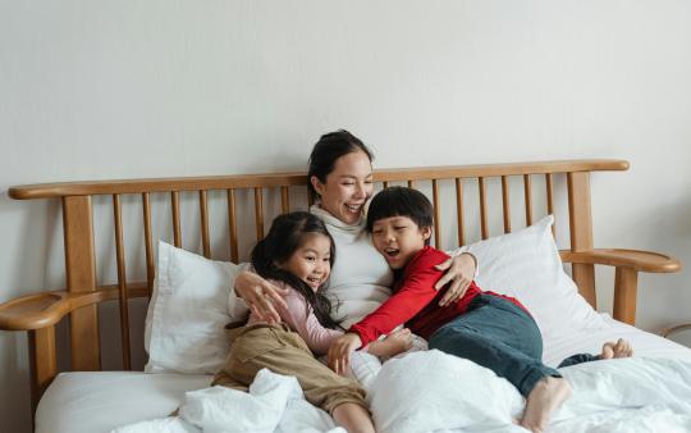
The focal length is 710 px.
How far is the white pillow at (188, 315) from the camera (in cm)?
165.7
